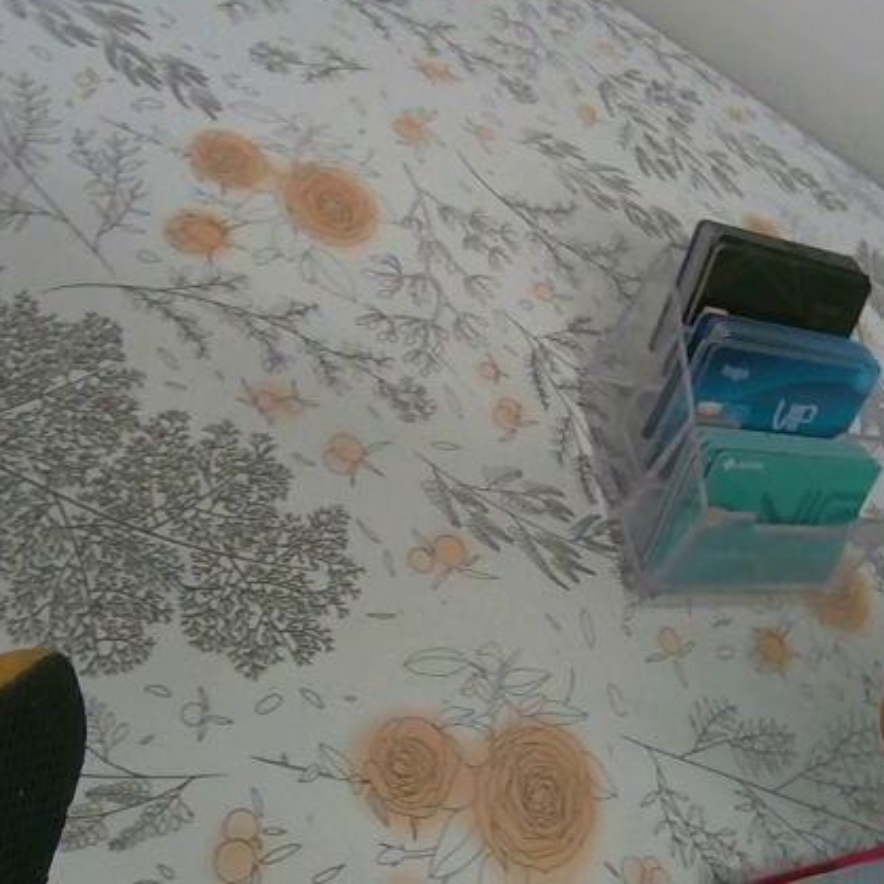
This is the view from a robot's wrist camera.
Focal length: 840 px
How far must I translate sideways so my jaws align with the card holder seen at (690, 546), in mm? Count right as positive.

75

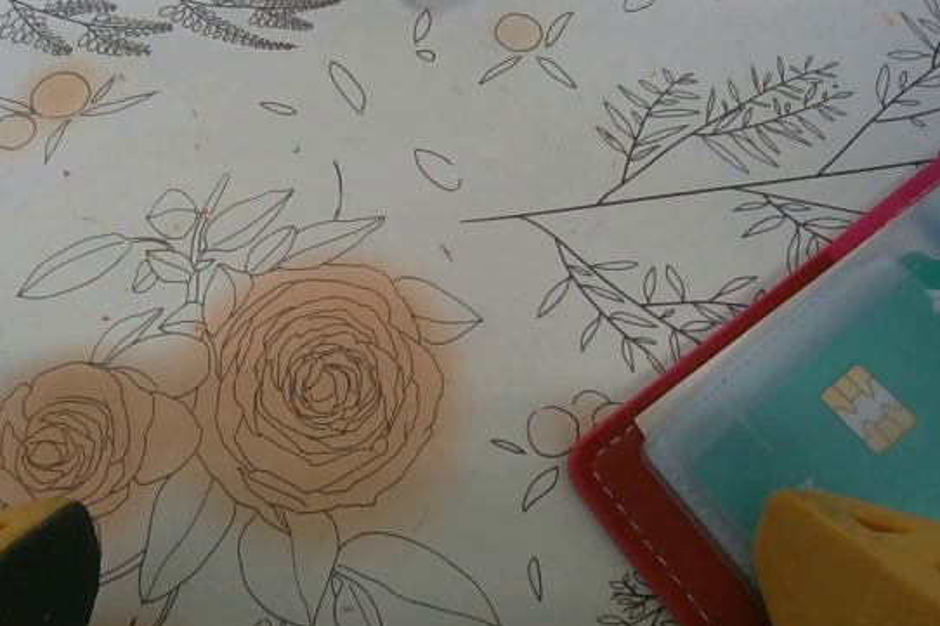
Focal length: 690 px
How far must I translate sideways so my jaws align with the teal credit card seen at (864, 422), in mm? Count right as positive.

66

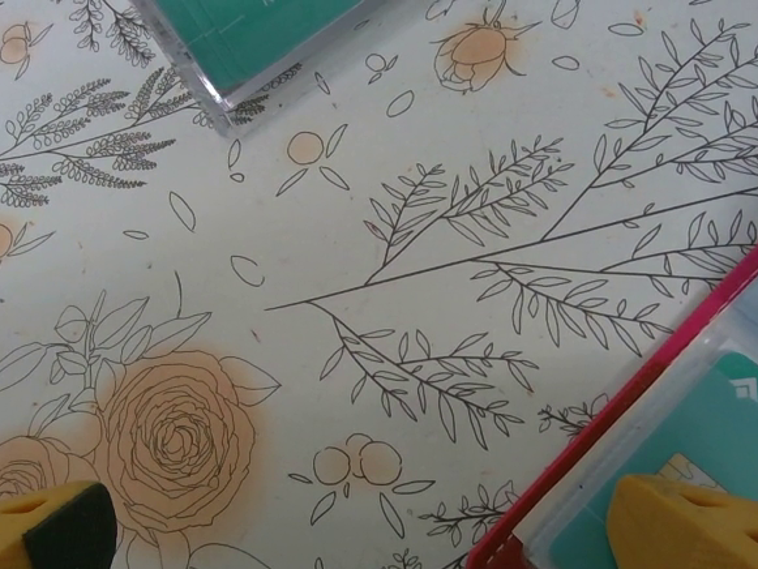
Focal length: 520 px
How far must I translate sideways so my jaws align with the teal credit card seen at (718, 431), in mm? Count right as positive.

66

